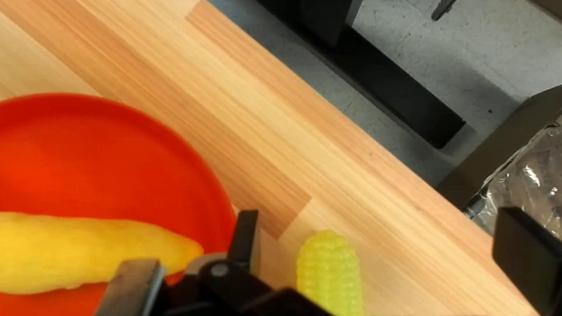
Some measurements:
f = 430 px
distance camera the surface at <194, 129> About 25.1 centimeters
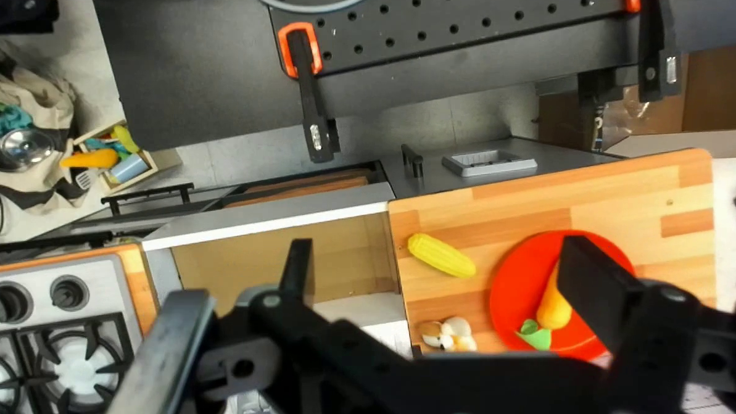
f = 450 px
distance camera the corn plush toy @ <441, 255> About 56.5 centimeters
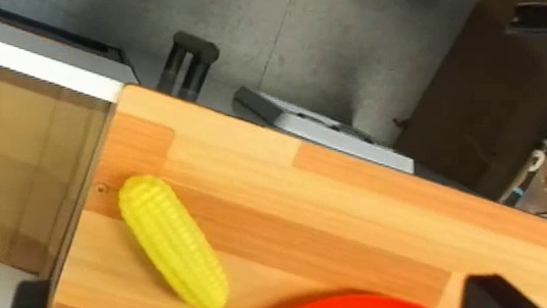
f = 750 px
distance camera the surface at <518, 296> About 15.5 centimeters
